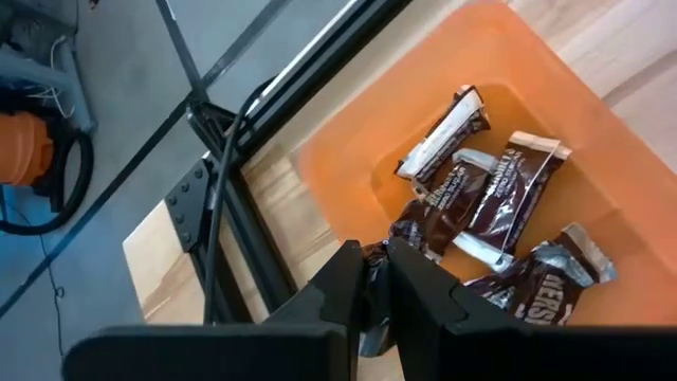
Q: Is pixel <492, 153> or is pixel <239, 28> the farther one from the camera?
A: pixel <239, 28>
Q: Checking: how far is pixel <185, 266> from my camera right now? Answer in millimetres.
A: 326 mm
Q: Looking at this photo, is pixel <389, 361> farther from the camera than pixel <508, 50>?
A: yes
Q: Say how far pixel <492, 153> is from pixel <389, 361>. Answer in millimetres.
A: 149 mm
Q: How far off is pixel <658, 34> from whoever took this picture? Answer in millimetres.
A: 175 mm
